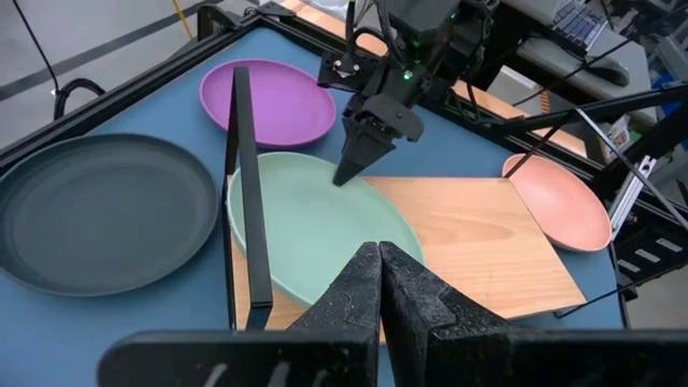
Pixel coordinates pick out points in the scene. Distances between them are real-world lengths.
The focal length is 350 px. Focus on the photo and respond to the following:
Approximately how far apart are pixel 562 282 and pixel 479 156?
269 mm

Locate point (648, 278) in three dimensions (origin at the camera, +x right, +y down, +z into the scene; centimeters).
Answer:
(68.4, 18.7, 77.9)

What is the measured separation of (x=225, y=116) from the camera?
48.7 cm

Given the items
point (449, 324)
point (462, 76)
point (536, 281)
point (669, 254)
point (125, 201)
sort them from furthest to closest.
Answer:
point (669, 254) → point (462, 76) → point (536, 281) → point (125, 201) → point (449, 324)

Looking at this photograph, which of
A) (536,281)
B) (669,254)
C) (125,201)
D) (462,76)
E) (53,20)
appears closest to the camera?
(125,201)

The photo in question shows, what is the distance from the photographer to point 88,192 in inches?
14.19

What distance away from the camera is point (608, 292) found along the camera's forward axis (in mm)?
503

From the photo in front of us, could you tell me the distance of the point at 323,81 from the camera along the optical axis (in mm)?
360

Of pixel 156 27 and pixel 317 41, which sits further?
pixel 156 27

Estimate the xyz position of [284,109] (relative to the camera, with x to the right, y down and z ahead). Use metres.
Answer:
(-0.096, -0.134, 0.534)

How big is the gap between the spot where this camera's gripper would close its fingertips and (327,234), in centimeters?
25.6

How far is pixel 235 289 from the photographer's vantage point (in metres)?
0.31

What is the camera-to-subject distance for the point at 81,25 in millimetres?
1737

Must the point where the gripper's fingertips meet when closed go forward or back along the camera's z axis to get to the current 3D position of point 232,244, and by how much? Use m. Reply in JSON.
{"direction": "forward", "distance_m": 0.224}

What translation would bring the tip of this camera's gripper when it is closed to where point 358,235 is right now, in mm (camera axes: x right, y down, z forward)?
(2, 23, 262)

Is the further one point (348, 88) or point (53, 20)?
point (53, 20)

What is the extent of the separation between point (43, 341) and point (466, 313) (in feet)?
1.18

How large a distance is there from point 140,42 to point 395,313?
2192 mm

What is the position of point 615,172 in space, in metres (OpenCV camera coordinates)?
(0.522, -0.047, 0.669)

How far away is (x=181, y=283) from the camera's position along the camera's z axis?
341mm

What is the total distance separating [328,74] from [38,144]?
317 millimetres

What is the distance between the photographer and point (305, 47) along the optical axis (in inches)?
26.66

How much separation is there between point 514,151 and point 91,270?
0.69 m

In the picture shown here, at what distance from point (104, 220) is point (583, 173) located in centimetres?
80.0

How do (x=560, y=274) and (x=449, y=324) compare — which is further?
(x=560, y=274)

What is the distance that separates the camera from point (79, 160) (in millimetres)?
372

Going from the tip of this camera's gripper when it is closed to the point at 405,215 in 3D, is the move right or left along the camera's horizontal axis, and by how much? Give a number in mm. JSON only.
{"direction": "right", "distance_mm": 62}
